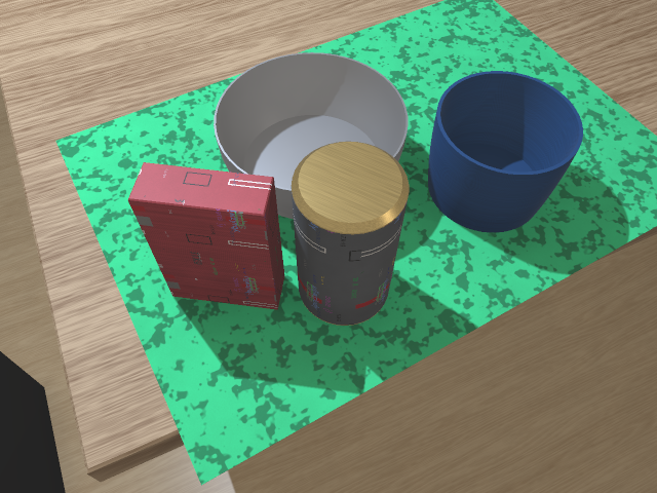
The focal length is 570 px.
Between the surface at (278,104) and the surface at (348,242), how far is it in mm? 228
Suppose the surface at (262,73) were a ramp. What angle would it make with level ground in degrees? 87
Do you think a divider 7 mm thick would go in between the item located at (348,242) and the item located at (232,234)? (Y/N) Y
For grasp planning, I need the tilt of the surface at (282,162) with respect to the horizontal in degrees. 0
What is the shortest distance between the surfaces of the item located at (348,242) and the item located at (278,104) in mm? 10
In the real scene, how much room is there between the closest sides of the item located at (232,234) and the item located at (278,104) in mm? 34
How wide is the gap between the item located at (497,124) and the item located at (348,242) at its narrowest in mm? 67
